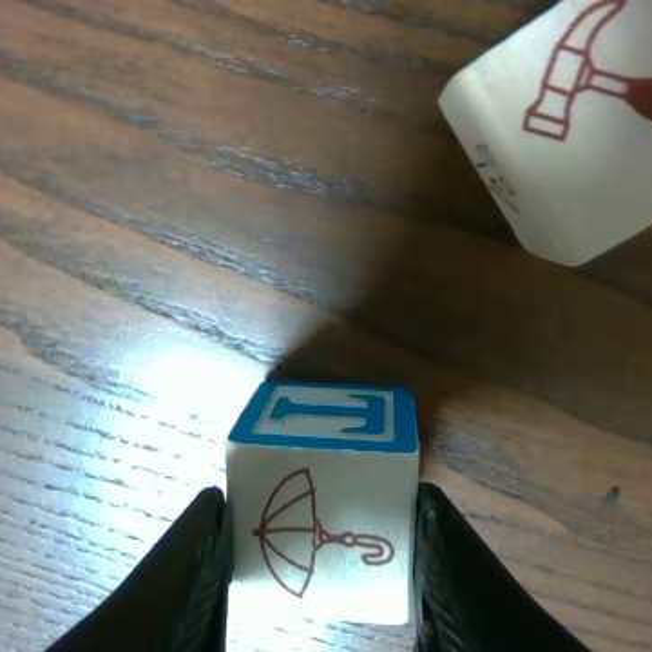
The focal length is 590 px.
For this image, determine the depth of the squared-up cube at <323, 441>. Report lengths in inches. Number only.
3.6
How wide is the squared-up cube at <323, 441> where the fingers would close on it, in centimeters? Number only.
2.8
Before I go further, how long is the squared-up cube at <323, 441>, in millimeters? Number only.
40
